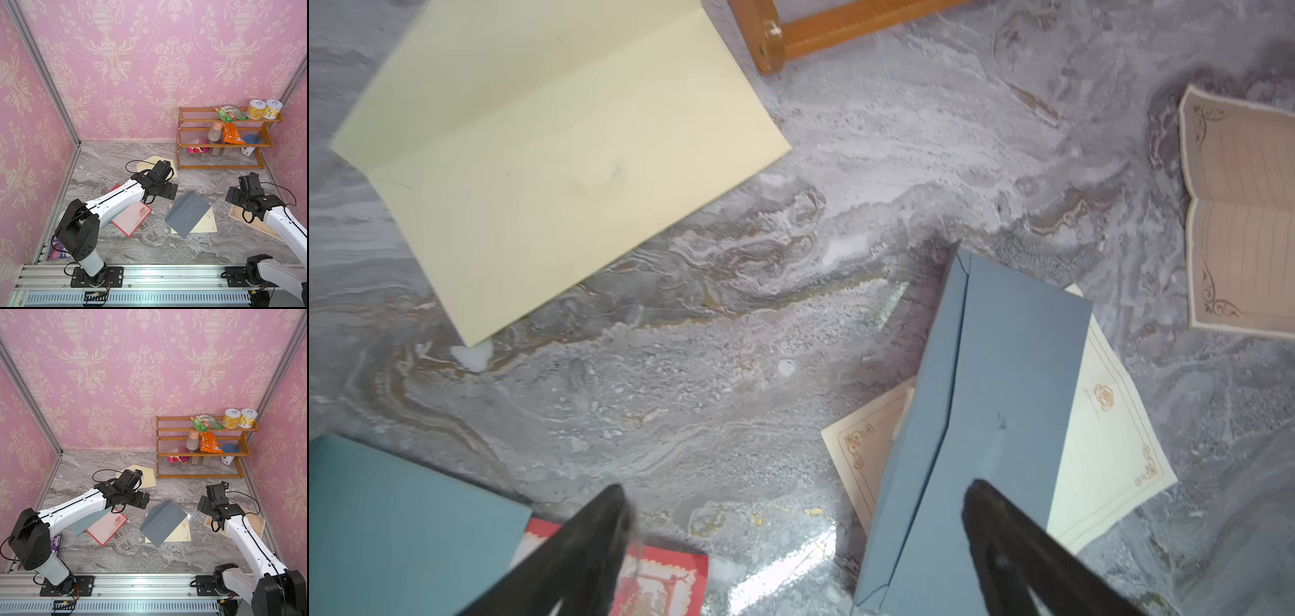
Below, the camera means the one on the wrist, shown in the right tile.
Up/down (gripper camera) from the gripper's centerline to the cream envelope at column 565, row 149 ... up
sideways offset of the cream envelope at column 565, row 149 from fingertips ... left 14.4cm
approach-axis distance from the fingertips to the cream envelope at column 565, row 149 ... 16.8cm
